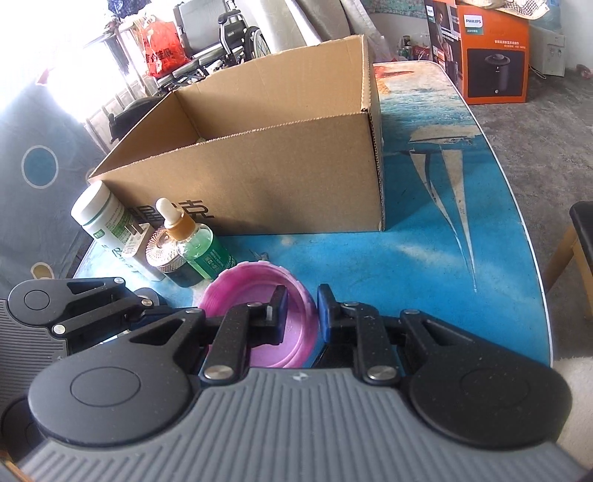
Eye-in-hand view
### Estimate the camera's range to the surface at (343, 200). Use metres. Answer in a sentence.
Relative to the camera, the surface at (343, 200) sits at a depth of 0.218 meters.

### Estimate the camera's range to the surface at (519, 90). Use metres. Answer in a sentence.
Relative to the camera, the surface at (519, 90) sits at a depth of 0.990 meters.

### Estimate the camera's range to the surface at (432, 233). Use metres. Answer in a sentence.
Relative to the camera, the surface at (432, 233) sits at a depth of 0.223 meters.

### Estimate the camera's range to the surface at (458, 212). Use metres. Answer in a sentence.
Relative to the camera, the surface at (458, 212) sits at a depth of 0.228 meters.

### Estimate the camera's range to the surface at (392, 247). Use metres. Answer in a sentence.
Relative to the camera, the surface at (392, 247) sits at a depth of 0.227 meters.

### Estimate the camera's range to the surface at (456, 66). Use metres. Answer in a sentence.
Relative to the camera, the surface at (456, 66) sits at a depth of 1.055 meters.

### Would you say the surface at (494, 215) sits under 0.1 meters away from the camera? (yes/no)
no

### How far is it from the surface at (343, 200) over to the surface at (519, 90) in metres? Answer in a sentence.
The surface at (343, 200) and the surface at (519, 90) are 1.529 meters apart.

